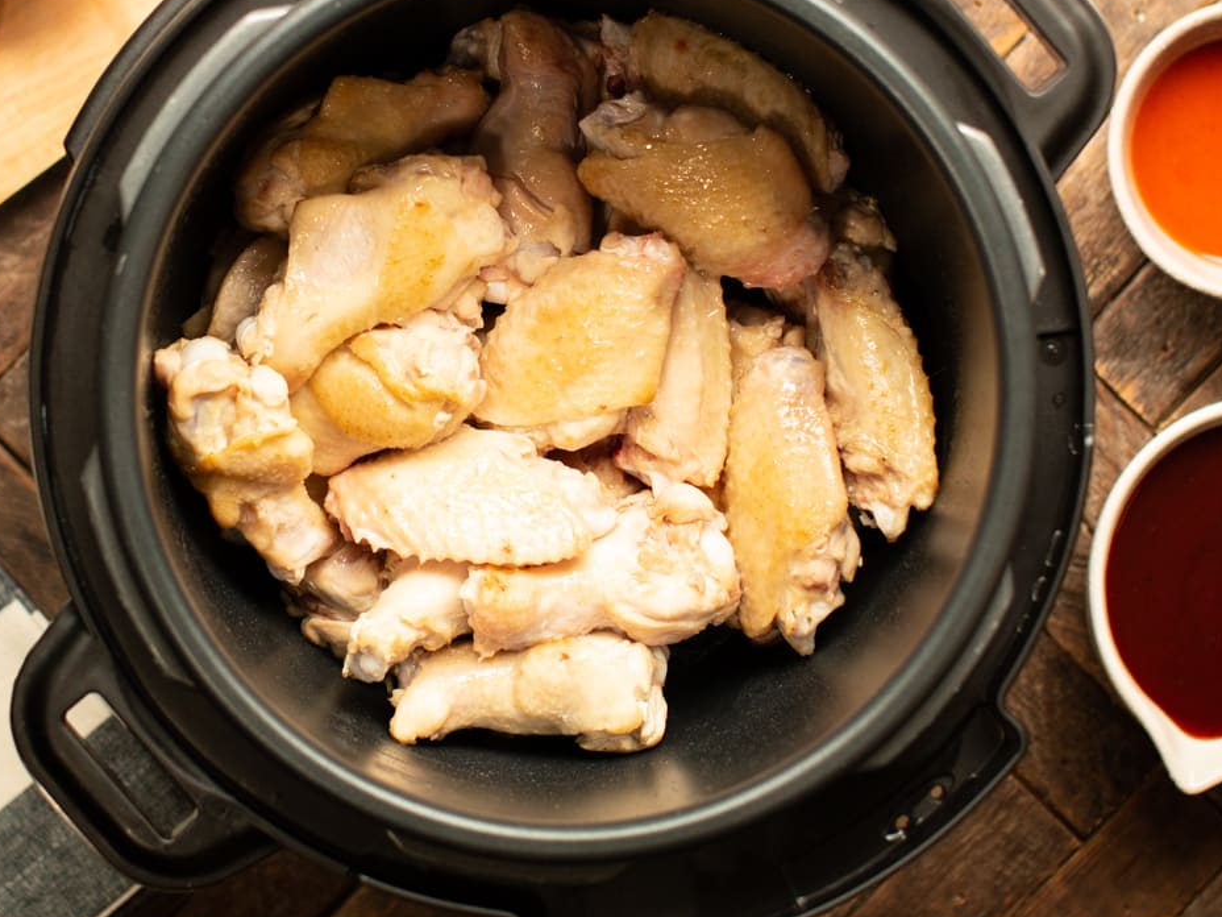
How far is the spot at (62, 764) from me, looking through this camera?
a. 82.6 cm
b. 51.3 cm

b. 51.3 cm

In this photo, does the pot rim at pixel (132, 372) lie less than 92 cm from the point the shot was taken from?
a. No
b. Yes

b. Yes

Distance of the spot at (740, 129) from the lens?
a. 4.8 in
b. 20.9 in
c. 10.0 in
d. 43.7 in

b. 20.9 in

